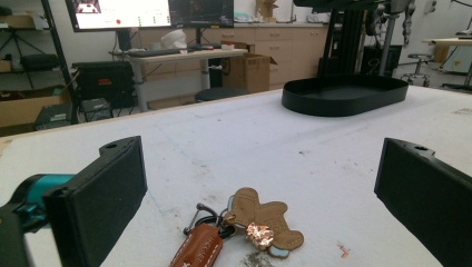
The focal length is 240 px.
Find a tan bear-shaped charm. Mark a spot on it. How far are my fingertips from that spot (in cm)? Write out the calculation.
Where the fingertips would meet: at (256, 149), depth ≈ 11.4 cm
Tan bear-shaped charm: at (248, 211), depth ≈ 17.5 cm
Forward = object depth - fingertip depth = 17.5 - 11.4 = 6.1 cm
Right of the fingertips ≈ 0.0 cm
Down from the fingertips ≈ 4.9 cm
Straight-line distance = sqrt(forward^2 + right^2 + down^2) = sqrt(6.1^2 + 0.0^2 + 4.9^2) = 7.8 cm
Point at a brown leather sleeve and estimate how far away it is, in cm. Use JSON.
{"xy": [202, 246], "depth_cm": 14.7}
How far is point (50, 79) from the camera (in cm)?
251.6
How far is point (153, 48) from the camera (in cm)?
171.2
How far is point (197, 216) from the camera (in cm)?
19.1
